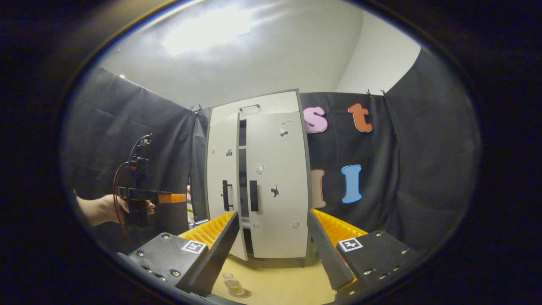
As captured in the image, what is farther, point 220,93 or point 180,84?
point 220,93

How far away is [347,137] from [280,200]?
2.369 feet

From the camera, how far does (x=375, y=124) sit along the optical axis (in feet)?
2.79

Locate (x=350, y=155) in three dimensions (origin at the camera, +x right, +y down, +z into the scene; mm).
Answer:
(574, -4, 870)

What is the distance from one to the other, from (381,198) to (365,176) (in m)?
0.27

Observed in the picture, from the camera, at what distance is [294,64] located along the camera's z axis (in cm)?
181.4

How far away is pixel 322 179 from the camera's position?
0.89 meters

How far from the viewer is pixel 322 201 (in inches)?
34.11

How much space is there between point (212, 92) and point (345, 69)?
2.65 meters

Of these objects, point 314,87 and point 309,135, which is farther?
point 314,87

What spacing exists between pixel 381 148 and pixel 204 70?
2.65 metres

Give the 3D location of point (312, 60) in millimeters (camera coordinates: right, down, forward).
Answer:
(701, -1839, 1707)

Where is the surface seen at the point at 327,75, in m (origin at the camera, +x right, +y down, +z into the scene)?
(1.083, -1.762, 2.047)

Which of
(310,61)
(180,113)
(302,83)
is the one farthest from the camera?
(302,83)

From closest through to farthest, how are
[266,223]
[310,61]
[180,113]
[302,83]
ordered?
1. [266,223]
2. [180,113]
3. [310,61]
4. [302,83]

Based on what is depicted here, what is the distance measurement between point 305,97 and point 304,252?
1.22m

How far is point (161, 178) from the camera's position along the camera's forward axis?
71.3 cm

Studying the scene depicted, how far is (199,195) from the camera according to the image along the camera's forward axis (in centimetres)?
91.6

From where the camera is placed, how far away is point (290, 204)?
0.56 m

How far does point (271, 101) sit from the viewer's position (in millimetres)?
673

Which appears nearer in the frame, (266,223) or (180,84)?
(266,223)

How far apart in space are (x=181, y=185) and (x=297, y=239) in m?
0.89

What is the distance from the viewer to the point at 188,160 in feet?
3.06
